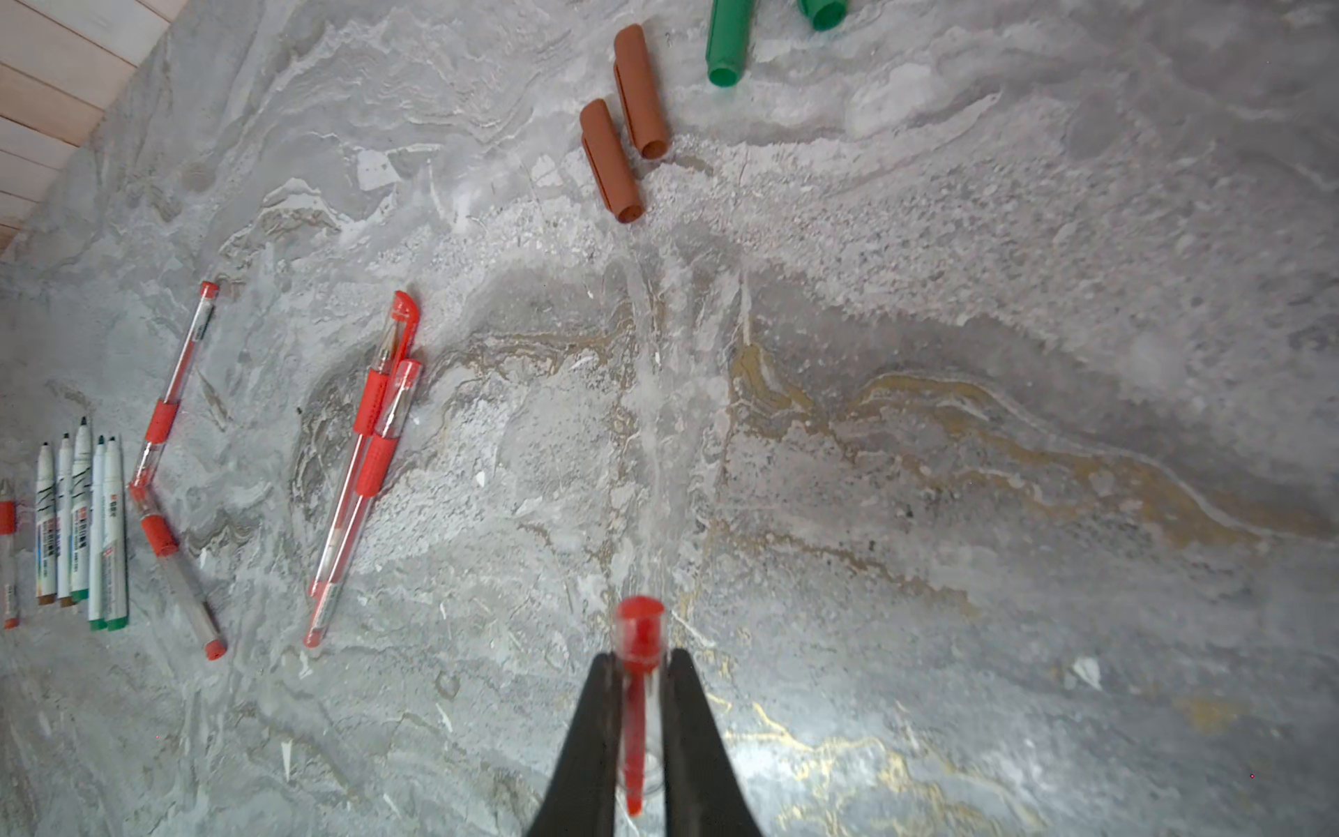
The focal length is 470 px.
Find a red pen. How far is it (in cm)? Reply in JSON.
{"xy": [402, 326], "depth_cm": 21.6}
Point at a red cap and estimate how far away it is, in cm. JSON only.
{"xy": [639, 620], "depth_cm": 8.9}
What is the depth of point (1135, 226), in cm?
11.2
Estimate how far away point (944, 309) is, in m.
0.129
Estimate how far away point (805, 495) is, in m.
0.142
